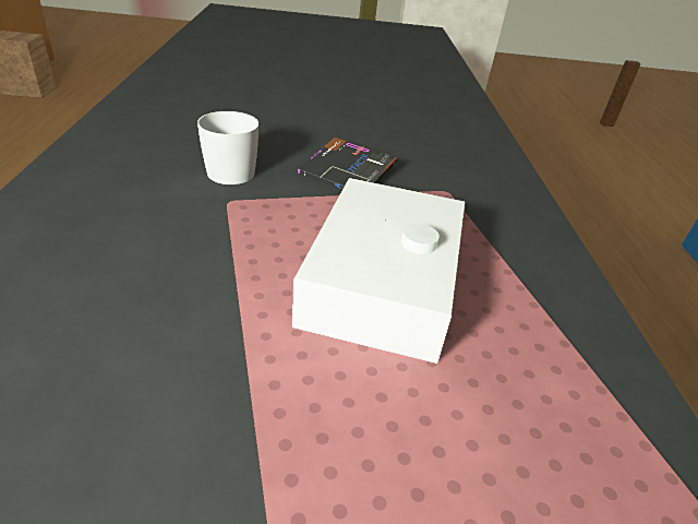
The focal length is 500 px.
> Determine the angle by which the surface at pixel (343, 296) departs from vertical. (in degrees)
approximately 1 degree
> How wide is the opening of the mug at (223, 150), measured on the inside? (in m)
approximately 0.081 meters
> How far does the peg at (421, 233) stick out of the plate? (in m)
approximately 0.013 meters
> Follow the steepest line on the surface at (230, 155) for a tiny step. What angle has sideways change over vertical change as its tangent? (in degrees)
approximately 5 degrees
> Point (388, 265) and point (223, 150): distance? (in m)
approximately 0.324 meters
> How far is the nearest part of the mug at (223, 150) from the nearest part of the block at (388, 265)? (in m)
approximately 0.161 meters
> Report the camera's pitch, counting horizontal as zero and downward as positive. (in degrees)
approximately 37 degrees
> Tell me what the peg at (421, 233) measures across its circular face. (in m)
approximately 0.038 meters
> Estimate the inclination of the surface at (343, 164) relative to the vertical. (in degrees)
approximately 81 degrees
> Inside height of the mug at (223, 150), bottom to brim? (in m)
approximately 0.073 meters
